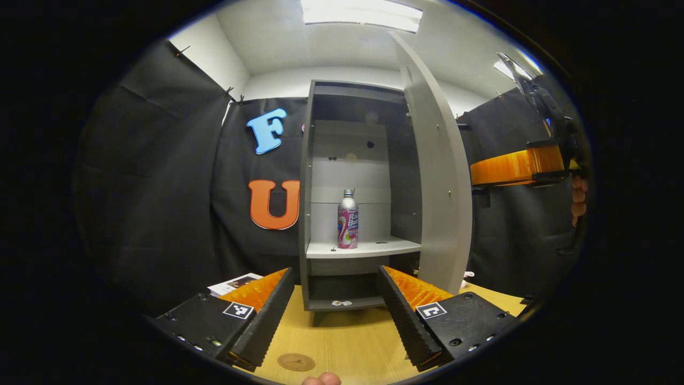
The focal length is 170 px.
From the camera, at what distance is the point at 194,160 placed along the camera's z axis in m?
0.64

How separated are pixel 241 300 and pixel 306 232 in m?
0.37

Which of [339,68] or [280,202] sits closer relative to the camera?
[280,202]

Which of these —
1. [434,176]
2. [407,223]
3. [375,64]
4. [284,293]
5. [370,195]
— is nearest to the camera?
[284,293]

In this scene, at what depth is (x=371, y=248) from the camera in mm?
469

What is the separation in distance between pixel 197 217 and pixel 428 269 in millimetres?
1002

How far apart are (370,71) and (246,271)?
7.505ft

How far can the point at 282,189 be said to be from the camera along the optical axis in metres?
0.84

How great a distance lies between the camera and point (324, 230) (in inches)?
26.92

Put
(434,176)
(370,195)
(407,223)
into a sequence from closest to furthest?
(434,176)
(407,223)
(370,195)

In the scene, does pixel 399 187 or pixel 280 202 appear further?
pixel 280 202

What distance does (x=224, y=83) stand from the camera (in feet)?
3.49

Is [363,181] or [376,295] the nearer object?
[376,295]

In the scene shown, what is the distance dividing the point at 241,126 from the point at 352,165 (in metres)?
0.80

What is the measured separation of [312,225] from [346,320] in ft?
1.47

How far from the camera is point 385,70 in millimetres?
1423

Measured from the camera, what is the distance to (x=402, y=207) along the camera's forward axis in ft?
2.00

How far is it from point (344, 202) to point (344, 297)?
34.3cm

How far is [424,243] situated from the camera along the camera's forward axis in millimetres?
419

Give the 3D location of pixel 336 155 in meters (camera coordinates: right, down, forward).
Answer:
(-0.017, -0.183, 0.725)

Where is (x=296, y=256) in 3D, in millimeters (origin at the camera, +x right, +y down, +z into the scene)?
(-216, 358, 767)

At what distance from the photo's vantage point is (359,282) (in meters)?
0.56

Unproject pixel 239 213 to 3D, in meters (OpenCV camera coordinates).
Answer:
(-0.528, 0.125, 0.781)
